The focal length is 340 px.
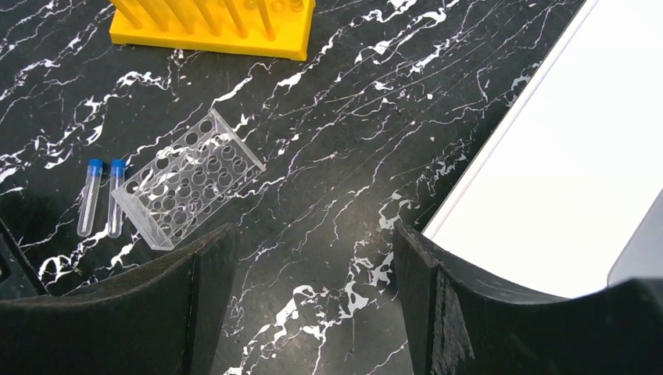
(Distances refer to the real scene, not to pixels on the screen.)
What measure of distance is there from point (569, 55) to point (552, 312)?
0.226m

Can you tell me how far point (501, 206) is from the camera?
19.3 cm

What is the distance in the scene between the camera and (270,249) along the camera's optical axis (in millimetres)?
349

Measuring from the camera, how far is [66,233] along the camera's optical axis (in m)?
0.364

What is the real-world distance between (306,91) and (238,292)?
0.227m

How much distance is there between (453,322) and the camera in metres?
0.077

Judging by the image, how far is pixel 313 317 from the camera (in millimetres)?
333

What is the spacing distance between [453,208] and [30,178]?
451 mm

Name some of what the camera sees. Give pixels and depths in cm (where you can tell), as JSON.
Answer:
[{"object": "white lid", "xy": [578, 172], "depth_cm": 19.3}, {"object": "rack", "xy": [211, 28], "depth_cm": 37.2}, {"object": "clear well plate", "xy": [188, 187]}]

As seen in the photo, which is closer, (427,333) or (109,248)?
(427,333)

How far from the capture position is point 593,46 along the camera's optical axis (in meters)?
0.209

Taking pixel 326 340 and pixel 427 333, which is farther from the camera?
pixel 326 340

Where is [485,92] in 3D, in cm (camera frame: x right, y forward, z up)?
(16.8, 36.8, 10.7)

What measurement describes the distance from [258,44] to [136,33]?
146 mm

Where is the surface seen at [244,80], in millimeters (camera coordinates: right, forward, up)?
(-100, 387, 126)

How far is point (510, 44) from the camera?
377mm

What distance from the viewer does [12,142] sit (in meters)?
0.389

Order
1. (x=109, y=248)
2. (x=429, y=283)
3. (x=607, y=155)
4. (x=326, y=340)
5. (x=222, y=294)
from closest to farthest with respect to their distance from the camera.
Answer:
(x=429, y=283) → (x=222, y=294) → (x=607, y=155) → (x=326, y=340) → (x=109, y=248)
